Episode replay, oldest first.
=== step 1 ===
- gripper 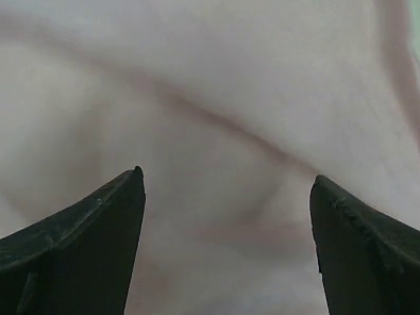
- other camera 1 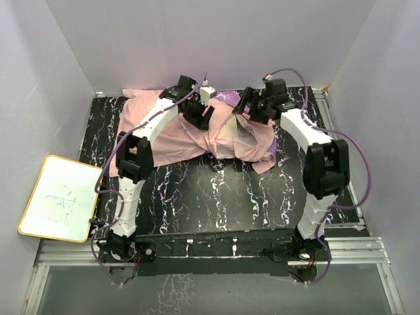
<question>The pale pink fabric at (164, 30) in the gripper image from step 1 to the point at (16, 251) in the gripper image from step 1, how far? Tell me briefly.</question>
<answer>About 3.9 in apart.</answer>
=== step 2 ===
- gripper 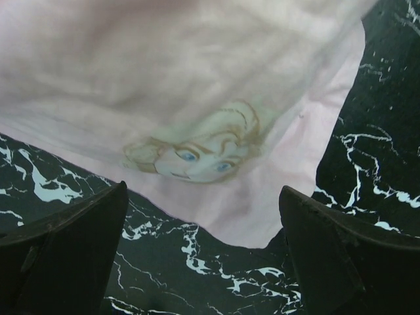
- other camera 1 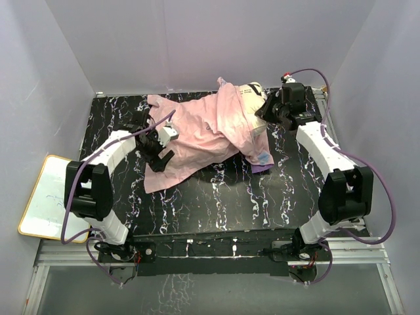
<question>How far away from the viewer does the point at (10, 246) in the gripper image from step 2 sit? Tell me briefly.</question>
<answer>Maybe 2.4 in.</answer>
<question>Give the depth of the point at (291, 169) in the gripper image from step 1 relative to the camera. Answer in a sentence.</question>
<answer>Its depth is about 6.7 in.</answer>
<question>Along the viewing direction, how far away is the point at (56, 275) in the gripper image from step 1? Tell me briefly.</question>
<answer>Approximately 3.1 in.</answer>
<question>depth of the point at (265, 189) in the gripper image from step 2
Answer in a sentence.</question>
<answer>The point at (265, 189) in the gripper image from step 2 sits about 8.6 in away.</answer>
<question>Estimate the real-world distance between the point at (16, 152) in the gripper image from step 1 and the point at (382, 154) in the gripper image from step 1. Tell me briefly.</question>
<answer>Around 5.7 in, point to point.</answer>
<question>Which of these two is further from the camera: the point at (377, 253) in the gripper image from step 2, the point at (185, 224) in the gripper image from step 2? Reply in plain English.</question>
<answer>Probably the point at (185, 224) in the gripper image from step 2.</answer>
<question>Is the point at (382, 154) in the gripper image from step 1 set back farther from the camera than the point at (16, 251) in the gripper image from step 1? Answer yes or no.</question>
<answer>Yes</answer>
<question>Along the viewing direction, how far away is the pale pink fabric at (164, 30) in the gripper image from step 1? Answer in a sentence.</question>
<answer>The pale pink fabric at (164, 30) in the gripper image from step 1 sits about 6.0 in away.</answer>
